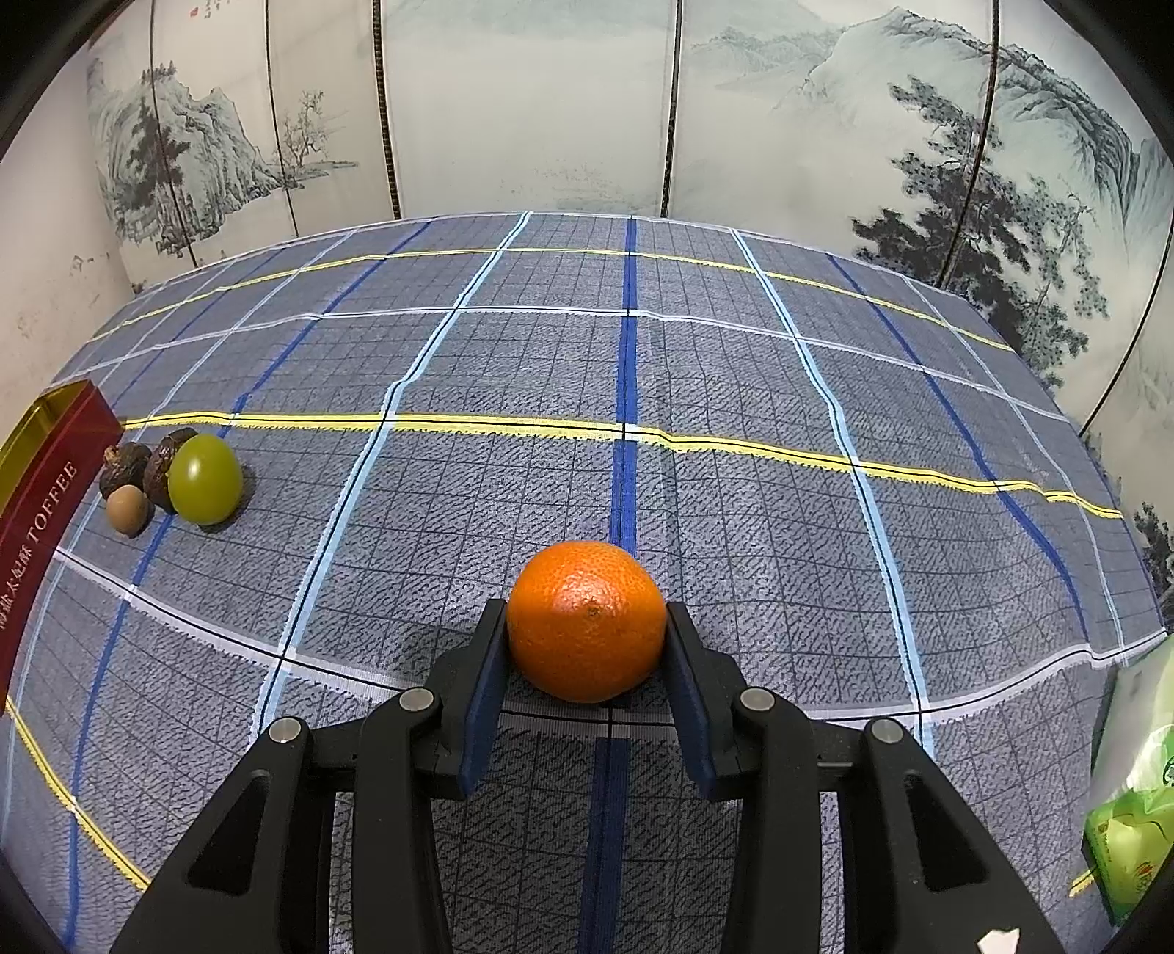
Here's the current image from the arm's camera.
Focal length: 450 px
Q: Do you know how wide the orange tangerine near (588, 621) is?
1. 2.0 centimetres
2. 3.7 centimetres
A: 2
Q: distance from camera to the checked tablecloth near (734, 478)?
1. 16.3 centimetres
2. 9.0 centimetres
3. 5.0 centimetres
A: 1
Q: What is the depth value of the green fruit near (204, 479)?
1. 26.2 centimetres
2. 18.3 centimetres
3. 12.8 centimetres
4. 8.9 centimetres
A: 3
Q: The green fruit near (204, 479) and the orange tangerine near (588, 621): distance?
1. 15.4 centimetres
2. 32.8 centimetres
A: 1
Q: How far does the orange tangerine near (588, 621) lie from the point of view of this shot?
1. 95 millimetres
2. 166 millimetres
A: 1
